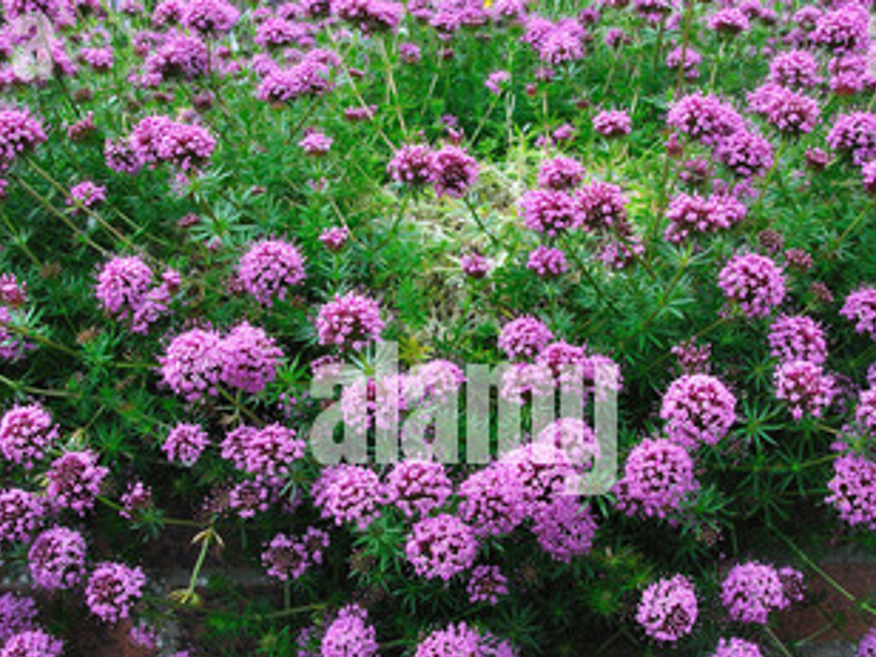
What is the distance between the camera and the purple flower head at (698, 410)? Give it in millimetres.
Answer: Around 866 mm.
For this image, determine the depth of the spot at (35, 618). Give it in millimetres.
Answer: Approximately 1074 mm.
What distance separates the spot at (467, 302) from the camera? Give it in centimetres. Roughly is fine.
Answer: I'd estimate 104 cm.
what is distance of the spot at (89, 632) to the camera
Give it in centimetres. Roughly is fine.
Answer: It's about 108 cm away.
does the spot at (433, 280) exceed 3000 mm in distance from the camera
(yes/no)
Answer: No
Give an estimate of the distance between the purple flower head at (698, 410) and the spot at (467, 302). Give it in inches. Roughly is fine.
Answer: 10 in
